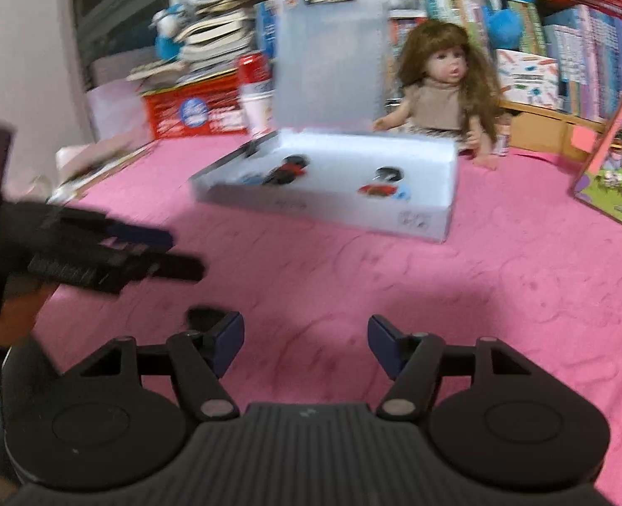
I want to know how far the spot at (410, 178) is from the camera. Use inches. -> 14.6 inches.
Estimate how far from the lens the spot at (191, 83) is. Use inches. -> 24.5 inches.
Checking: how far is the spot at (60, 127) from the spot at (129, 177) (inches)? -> 11.4 inches.
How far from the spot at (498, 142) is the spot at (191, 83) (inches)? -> 26.1 inches.
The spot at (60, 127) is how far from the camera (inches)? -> 20.3 inches.
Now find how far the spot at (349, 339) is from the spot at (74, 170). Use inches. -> 26.7 inches.
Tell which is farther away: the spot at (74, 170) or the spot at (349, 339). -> The spot at (74, 170).
